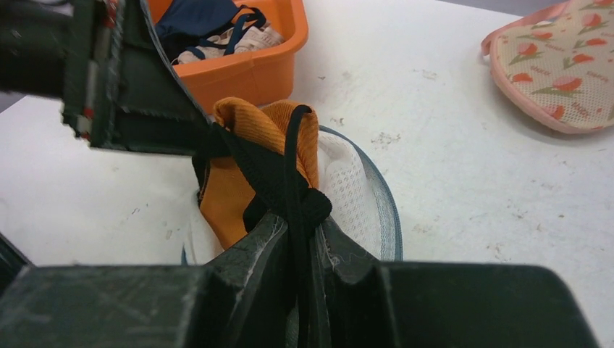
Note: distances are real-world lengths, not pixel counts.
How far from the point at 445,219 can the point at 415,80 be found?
0.734 feet

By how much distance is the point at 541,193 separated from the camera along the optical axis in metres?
0.341

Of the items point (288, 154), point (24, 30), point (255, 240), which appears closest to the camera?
point (255, 240)

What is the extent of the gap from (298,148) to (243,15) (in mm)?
425

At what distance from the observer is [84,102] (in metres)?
0.172

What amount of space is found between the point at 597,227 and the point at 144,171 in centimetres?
52.4

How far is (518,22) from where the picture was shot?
48.8cm

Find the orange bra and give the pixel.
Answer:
(232,196)

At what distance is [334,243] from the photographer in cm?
9.5

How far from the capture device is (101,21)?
6.66 inches

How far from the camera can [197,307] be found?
34mm

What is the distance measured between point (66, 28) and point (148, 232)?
24.4 centimetres

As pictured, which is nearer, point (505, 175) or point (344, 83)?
point (505, 175)

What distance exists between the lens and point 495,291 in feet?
0.104

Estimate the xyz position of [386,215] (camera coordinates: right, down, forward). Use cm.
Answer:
(4.0, 2.1, 15.4)

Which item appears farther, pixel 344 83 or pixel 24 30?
pixel 344 83

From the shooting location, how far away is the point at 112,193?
1.323 ft

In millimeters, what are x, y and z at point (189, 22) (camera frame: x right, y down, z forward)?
(-191, -249, 517)
